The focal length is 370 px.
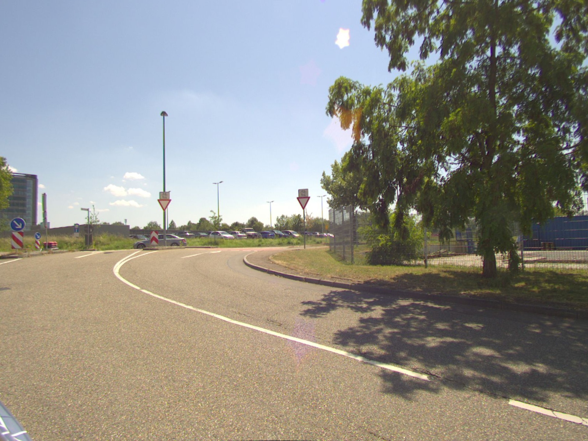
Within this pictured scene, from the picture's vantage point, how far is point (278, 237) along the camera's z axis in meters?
51.0

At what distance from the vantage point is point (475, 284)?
7.87 metres

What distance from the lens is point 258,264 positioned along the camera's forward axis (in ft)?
42.3

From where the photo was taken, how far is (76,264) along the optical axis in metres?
13.5

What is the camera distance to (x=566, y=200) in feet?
25.2

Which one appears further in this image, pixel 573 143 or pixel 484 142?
pixel 484 142

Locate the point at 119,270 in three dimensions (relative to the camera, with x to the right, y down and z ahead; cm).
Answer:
(-577, 159, 1189)

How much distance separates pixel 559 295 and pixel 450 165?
12.7ft

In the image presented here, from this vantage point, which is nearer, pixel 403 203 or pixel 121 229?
pixel 403 203

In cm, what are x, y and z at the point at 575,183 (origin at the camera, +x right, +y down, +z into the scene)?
(470, -61, 631)

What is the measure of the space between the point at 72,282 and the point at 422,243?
1013 centimetres

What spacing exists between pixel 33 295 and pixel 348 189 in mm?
23770

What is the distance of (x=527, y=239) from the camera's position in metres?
33.7

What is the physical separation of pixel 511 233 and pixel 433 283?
2.25 m

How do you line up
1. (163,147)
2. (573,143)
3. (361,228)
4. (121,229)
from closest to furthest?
1. (573,143)
2. (361,228)
3. (163,147)
4. (121,229)

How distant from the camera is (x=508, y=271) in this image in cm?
864

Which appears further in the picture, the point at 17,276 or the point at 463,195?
the point at 17,276

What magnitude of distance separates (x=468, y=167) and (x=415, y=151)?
133 centimetres

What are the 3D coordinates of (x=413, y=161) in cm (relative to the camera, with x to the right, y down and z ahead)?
(315, -152, 983)

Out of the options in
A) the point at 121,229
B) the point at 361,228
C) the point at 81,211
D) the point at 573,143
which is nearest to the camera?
the point at 573,143

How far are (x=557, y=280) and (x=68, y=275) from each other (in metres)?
12.5

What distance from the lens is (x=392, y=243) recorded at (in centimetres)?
1196

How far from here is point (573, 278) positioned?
7942mm
